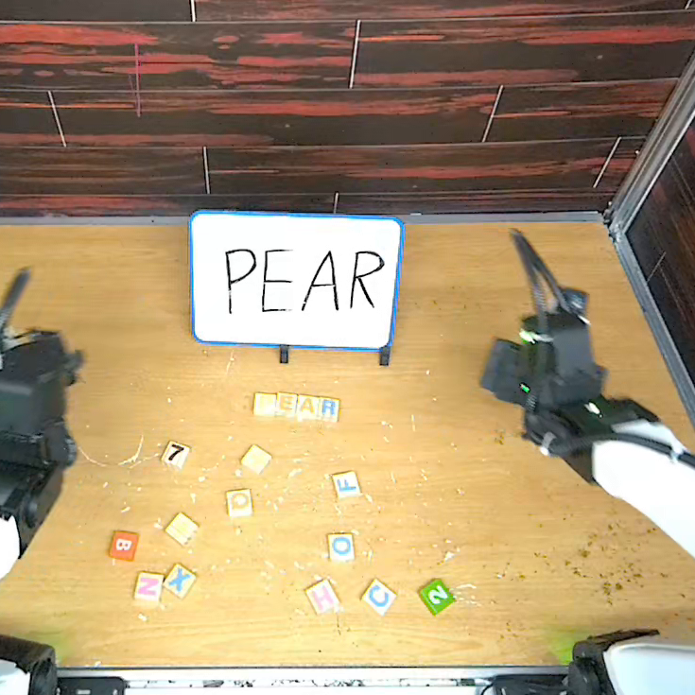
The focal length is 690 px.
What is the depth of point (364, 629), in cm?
80.5
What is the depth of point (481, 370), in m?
0.856
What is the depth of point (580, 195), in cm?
126.1
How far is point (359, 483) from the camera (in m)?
0.904
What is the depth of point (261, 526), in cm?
88.1
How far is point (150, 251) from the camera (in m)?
1.171
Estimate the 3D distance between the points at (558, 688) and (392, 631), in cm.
18.1
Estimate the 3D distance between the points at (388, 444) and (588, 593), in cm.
29.3
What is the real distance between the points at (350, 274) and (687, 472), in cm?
50.4
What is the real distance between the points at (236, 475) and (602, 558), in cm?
46.8
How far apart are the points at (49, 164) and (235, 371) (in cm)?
46.9
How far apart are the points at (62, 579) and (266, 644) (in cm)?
25.8
